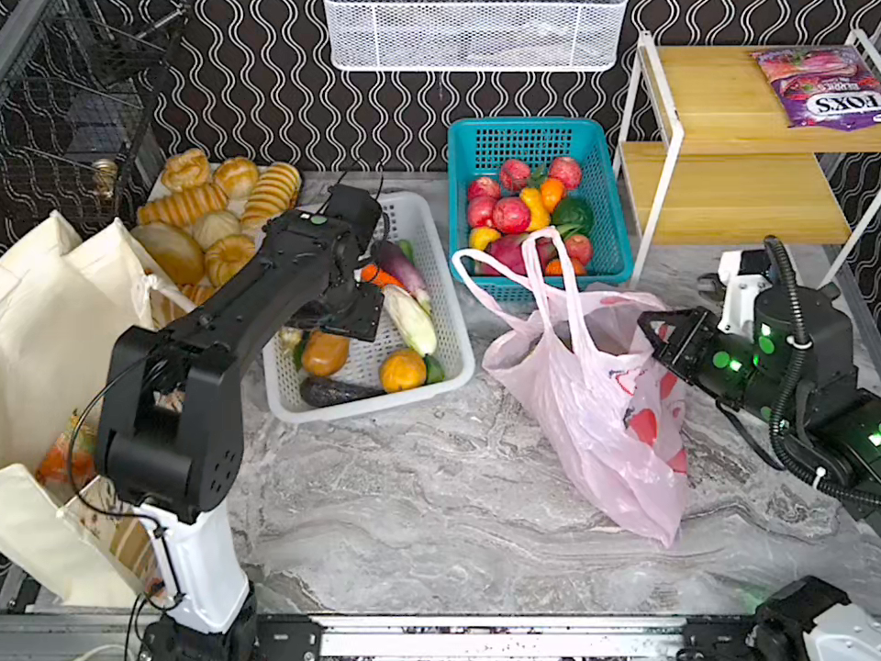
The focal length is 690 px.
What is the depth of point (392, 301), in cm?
100.0
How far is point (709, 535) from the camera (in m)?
0.84
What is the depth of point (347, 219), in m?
0.76
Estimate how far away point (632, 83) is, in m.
0.97
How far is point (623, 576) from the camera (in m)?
0.82
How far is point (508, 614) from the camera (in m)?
0.80
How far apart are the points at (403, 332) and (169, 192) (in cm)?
50.7
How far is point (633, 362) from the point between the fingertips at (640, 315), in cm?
6.0
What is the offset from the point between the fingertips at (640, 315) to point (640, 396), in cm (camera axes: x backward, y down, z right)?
-4.4, 9.6, 1.2
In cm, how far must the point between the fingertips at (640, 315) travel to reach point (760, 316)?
19.9
